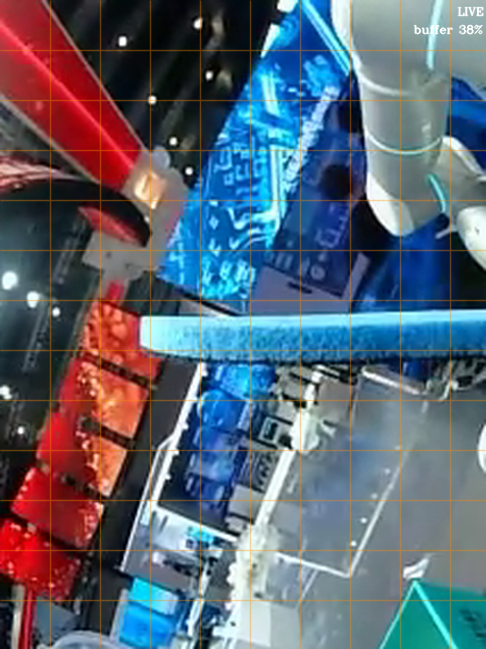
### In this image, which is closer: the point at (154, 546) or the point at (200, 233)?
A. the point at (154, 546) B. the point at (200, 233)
B

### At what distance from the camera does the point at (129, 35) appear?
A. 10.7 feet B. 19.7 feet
B

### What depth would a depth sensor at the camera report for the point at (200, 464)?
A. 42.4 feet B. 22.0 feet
B

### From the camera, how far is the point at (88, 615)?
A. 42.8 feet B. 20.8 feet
B

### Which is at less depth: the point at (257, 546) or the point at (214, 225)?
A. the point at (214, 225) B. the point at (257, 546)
A

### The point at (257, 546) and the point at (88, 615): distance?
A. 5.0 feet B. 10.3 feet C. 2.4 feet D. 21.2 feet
B

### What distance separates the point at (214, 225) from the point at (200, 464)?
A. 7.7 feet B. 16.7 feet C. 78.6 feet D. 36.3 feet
B

